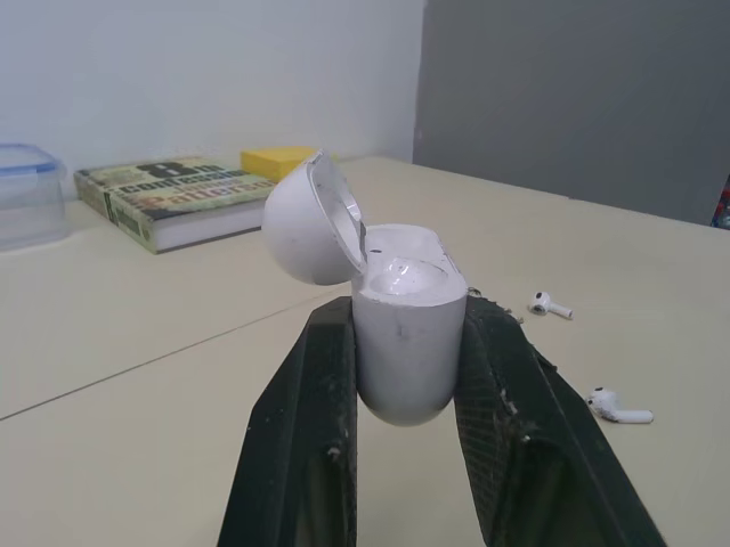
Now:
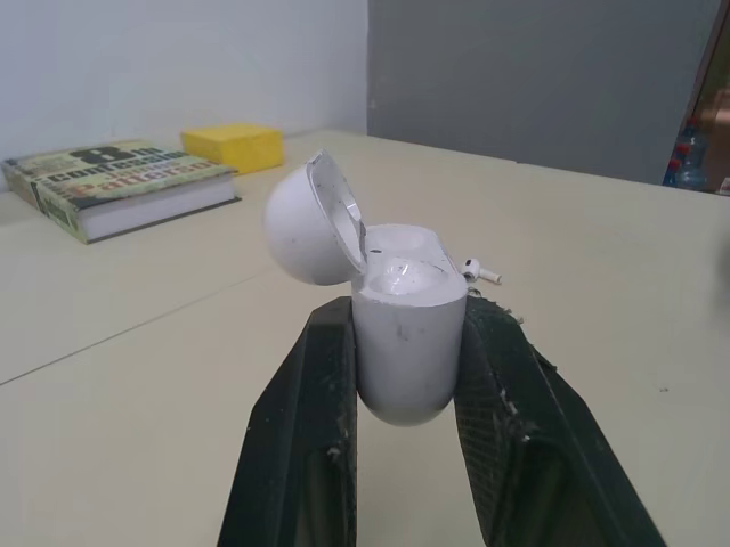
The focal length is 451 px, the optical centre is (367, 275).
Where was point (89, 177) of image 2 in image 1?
[158, 190]
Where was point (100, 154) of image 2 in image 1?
[166, 169]
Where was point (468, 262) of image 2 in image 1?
[538, 295]
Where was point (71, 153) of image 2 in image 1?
[137, 166]
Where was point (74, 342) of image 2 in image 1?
[156, 349]
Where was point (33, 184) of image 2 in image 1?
[106, 194]
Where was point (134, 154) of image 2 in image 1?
[197, 170]
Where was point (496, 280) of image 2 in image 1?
[568, 316]
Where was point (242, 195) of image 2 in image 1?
hidden
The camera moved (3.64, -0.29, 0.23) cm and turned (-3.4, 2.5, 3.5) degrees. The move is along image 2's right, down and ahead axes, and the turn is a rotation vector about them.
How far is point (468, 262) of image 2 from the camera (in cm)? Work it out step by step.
In image 1: (538, 295)
Lens distortion: small
Corrected for the turn = (538, 295) rotated by (3.4, -2.5, -3.5) degrees = (516, 258)
Parallax in x = 516 - 468 = 48 px
Pixels from centre = 516 - 367 = 149 px
Depth = (focal length × move right - pixels from centre × move ahead) / parallax = (451 × 3.64 - 149 × 0.23) / 48 = (1641.64 - 34.27) / 48 = 1607.37 / 48 = 33.5 cm
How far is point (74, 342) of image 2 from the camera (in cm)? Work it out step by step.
In image 1: (156, 349)
Lens distortion: small
Corrected for the turn = (156, 349) rotated by (3.4, -2.5, -3.5) degrees = (138, 337)
Parallax in x = 138 - 74 = 64 px
Pixels from centre = 138 - 367 = -229 px
Depth = (focal length × move right - pixels from centre × move ahead) / parallax = (451 × 3.64 - (-229) × 0.23) / 64 = (1641.64 - (-52.67)) / 64 = 1694.31 / 64 = 26.5 cm
